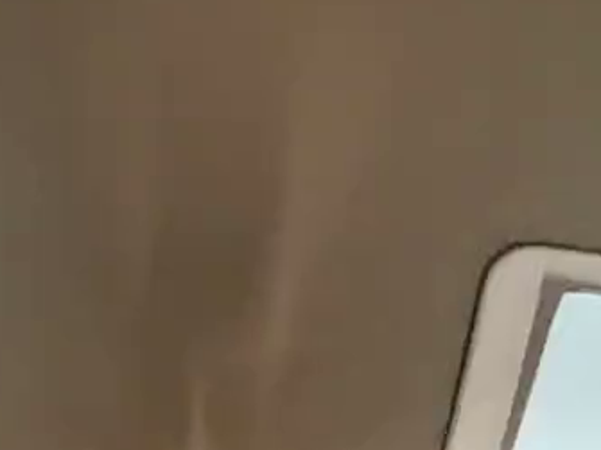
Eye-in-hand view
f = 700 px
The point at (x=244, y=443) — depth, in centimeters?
17.2cm
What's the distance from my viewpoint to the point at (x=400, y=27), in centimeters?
15.1cm
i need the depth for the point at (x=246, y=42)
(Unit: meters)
0.151m
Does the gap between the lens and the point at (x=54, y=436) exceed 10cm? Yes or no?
yes
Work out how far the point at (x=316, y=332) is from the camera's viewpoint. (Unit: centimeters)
16.6cm
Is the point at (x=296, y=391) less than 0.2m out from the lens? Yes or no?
yes
